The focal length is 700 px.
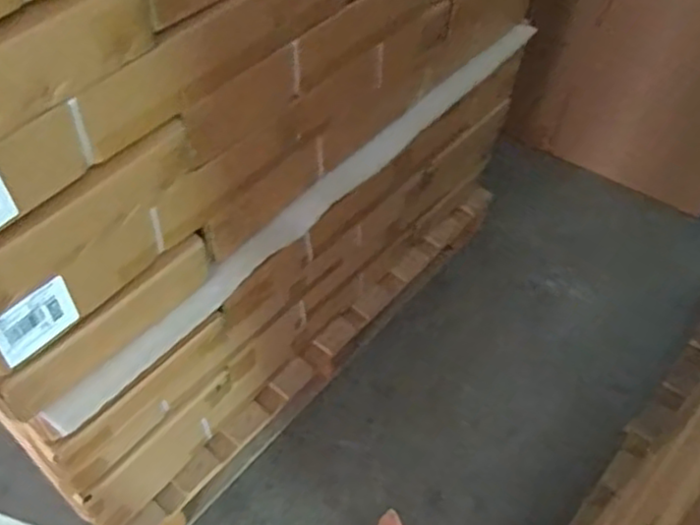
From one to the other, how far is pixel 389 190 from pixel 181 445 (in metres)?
0.645

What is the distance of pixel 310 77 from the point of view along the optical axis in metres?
1.021

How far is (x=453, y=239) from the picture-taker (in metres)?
1.902

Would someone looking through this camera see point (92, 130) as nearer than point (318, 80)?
Yes

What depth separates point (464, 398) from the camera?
163.9 centimetres

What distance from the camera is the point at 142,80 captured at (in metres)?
0.767

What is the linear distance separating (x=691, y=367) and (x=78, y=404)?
1.359 metres

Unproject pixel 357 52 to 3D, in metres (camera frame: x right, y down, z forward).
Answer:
(0.011, -0.321, 1.076)

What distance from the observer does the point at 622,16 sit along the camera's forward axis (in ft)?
6.092

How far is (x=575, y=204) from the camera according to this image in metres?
2.049

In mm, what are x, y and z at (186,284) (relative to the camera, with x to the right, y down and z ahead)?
(-234, 32, 992)

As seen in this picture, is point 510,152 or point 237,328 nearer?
point 237,328

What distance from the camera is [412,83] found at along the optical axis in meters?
1.275

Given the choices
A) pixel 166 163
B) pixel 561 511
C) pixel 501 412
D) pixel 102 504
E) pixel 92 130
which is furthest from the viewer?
pixel 501 412

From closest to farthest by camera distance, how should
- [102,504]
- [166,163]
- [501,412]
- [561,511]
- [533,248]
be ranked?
1. [166,163]
2. [102,504]
3. [561,511]
4. [501,412]
5. [533,248]

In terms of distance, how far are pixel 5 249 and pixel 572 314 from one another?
4.745 feet

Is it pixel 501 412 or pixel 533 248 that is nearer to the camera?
pixel 501 412

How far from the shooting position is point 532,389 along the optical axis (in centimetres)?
166.3

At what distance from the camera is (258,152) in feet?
3.318

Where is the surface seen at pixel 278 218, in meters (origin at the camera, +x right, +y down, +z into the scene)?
(-0.115, -0.070, 1.128)

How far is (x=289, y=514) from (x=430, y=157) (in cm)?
81.0

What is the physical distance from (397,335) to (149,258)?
2.926 ft

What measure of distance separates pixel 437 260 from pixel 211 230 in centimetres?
95.3
